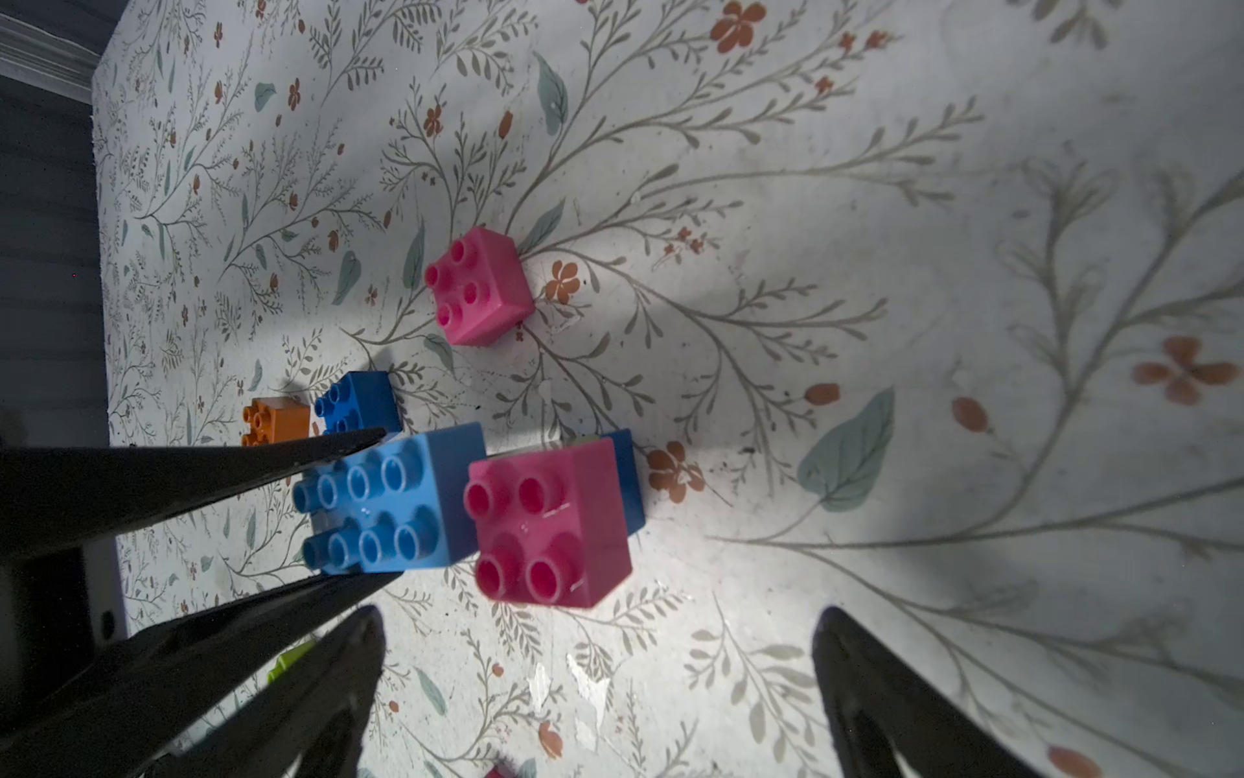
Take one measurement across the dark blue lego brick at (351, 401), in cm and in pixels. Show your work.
Actual span ≈ 3.7 cm
Edges: (315, 401), (394, 401)
Span in the image = 394 − 315 = 79 px
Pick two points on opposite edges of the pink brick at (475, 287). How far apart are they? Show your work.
Actual span ≈ 3.6 cm
Edges: (435, 301), (522, 272)
Span in the image = √((522 − 435)² + (301 − 272)²) = 92 px
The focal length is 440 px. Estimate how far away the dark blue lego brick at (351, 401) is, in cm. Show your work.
Distance = focal length × actual span / span in the image = 440 × 3.7 / 79 = 20.6 cm
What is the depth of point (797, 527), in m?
0.122
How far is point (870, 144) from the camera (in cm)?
11.1
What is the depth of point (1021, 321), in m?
0.097
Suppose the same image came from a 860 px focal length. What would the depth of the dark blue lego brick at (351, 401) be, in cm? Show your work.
Distance = focal length × actual span / span in the image = 860 × 3.7 / 79 = 40.3 cm
